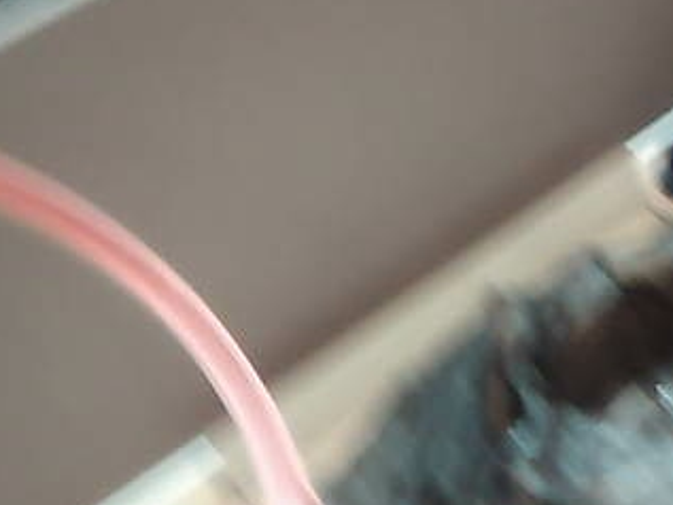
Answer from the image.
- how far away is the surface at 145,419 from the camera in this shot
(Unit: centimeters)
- Maybe 60.4 centimeters.
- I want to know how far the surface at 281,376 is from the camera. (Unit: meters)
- Depth: 0.643 meters.
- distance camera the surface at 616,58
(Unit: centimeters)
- Approximately 72.3 centimeters.
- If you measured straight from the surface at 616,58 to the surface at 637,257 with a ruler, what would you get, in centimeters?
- Somewhere around 45.2 centimeters.
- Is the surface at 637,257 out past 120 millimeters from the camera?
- Yes
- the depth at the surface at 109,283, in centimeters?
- 55.1 centimeters or so.
